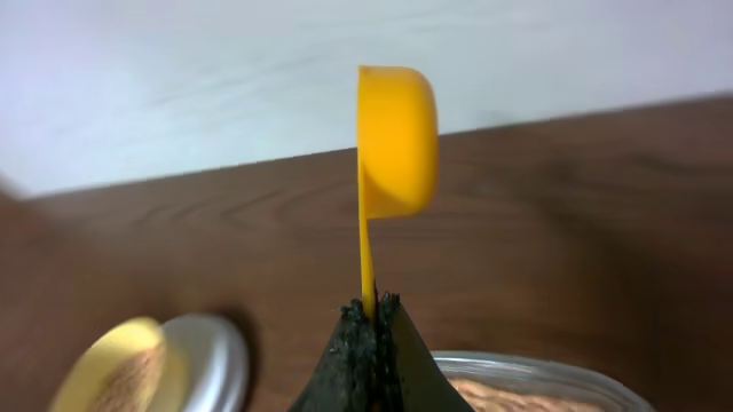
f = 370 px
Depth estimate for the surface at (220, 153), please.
59.0 centimetres.

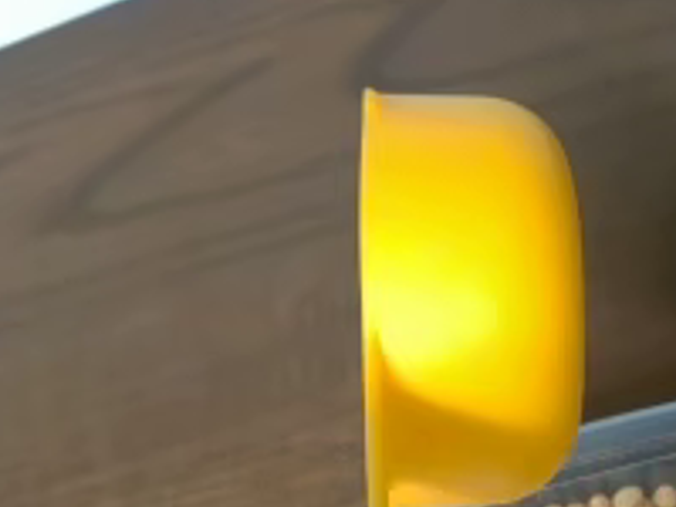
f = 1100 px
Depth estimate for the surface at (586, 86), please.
40.7 centimetres.

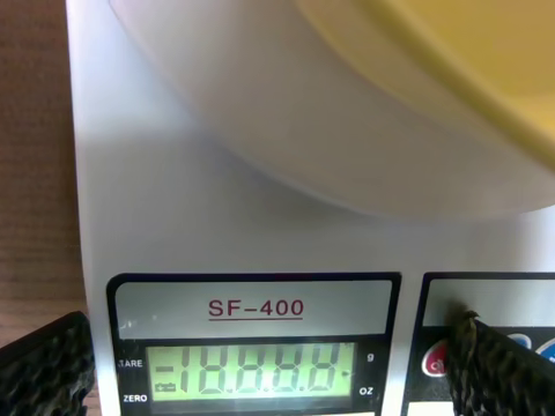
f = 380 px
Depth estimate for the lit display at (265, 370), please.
9.4 centimetres.

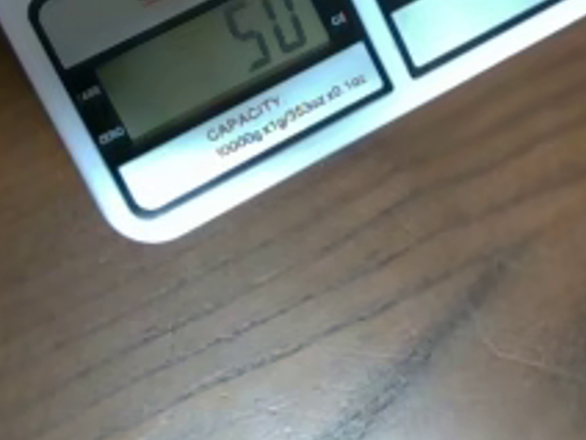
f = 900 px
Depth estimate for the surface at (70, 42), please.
19.4 centimetres.

